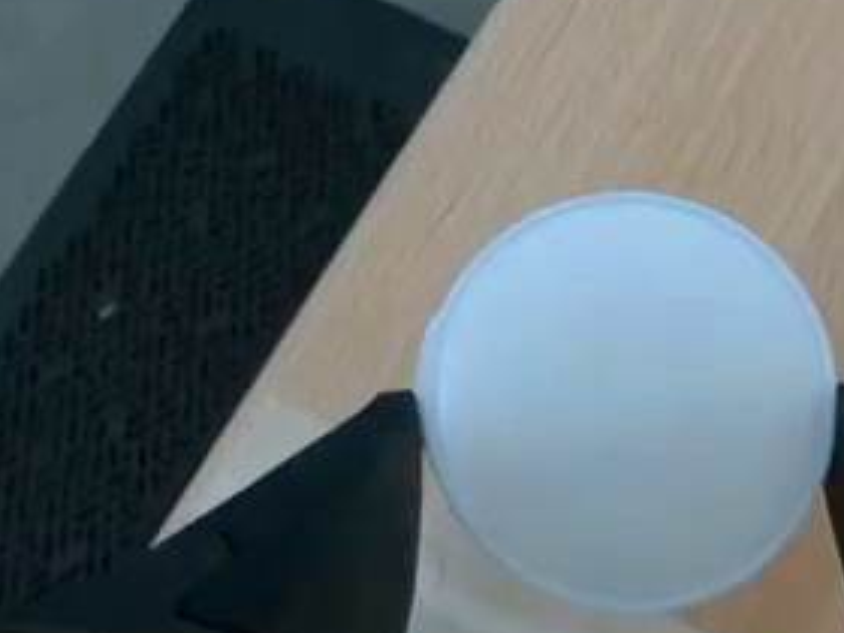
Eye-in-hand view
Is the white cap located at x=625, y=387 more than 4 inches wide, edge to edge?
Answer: nope
